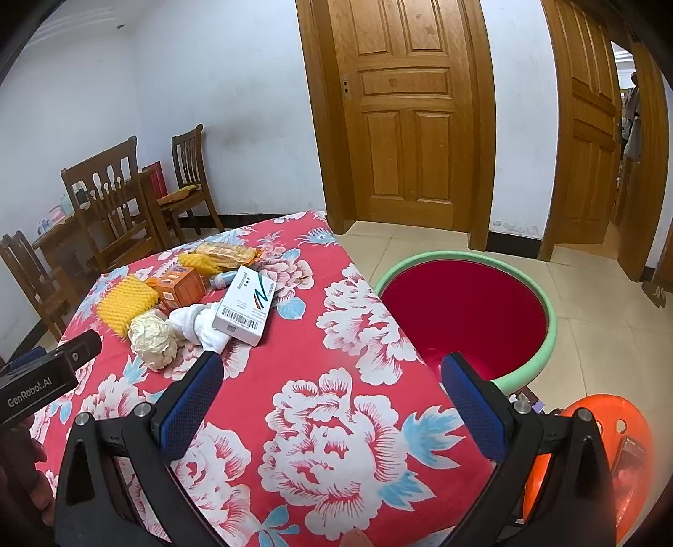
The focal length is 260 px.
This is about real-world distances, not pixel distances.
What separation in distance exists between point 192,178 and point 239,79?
34.37 inches

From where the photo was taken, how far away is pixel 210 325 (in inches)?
9.20

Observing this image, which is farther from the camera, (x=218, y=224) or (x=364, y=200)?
(x=218, y=224)

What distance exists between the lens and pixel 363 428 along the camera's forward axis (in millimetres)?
167

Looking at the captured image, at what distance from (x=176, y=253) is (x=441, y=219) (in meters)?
1.504

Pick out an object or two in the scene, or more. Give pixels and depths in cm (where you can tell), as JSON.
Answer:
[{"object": "paper ball", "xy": [154, 337], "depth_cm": 20.8}, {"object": "orange plastic stool", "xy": [610, 455]}]

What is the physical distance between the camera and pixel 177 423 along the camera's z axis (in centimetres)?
6.3

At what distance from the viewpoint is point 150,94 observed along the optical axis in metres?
1.467

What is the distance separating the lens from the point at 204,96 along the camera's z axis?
4.536 ft

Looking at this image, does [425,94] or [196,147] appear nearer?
[425,94]

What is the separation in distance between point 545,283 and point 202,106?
250.2cm

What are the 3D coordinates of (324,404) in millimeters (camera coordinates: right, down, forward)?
(-8, 99, 188)

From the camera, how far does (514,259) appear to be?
3.929 ft

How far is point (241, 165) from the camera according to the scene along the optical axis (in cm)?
164.2

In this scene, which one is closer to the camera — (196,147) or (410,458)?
(410,458)

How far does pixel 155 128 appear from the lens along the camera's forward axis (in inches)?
66.07

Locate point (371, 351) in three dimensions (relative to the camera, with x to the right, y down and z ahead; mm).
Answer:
(34, 66, 226)

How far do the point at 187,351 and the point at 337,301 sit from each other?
0.594ft
